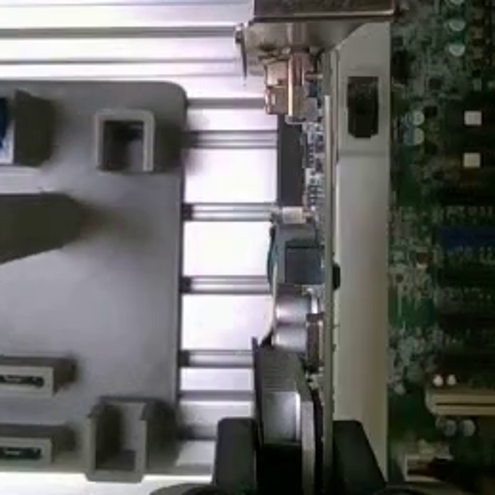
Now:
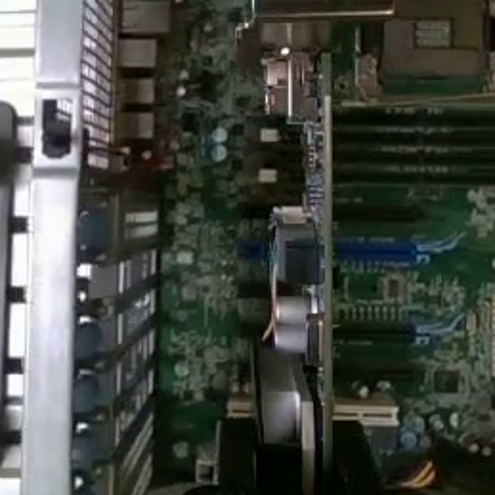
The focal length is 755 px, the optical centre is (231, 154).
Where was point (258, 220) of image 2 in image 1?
[453, 207]
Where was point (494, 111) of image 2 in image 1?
out of view
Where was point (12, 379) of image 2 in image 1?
[185, 373]
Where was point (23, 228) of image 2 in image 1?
[190, 215]
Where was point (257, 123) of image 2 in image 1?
[454, 105]
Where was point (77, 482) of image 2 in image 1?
hidden
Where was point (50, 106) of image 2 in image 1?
[354, 82]
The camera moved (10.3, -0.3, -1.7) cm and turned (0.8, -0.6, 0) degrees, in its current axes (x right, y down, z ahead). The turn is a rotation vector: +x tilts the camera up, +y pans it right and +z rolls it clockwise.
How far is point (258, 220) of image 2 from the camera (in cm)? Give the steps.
In image 1: (453, 207)
Lens distortion: small
With the camera's turn undone = (453, 207) rotated by (-0.8, 0.6, 0) degrees = (462, 218)
Disparity in x = 462 − 258 = 204 px
Pixels from centre = 462 − 231 = 231 px
Depth = (focal length × move right − pixels from centre × move ahead) ÷ disparity = (755 × 10.3 − 231 × (-1.7)) ÷ 204 = (7776.5 − (-392.7)) ÷ 204 = 8169.2 ÷ 204 = 40.0 cm
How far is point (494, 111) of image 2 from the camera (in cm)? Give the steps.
In image 1: out of view, so can't triangulate
Estimated depth ≈ 39.5 cm
